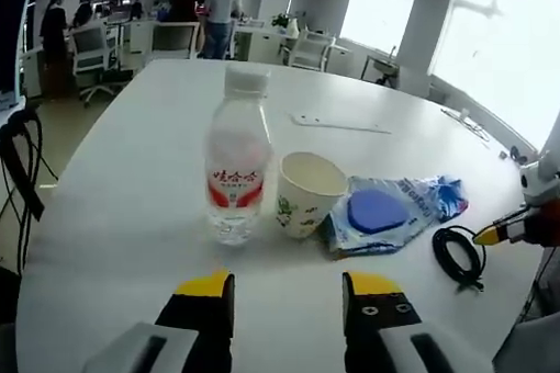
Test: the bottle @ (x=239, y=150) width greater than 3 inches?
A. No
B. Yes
A
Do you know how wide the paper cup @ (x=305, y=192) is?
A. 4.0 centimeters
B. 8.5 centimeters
B
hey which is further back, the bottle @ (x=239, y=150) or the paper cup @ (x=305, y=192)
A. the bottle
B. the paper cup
B
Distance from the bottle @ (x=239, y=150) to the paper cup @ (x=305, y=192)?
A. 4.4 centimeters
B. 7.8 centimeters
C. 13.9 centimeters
B
